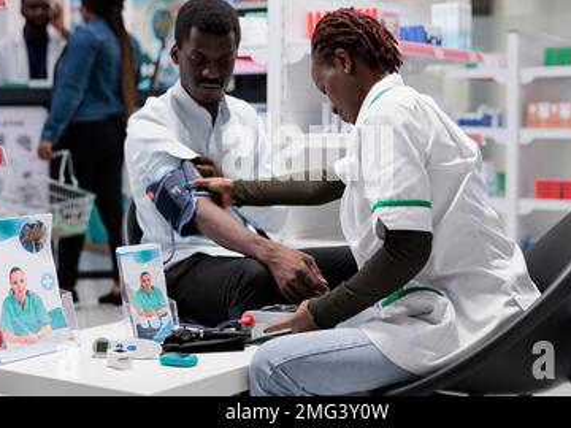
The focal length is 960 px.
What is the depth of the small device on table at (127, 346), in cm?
193.0
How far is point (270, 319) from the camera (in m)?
2.035
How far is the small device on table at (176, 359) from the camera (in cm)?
186.6
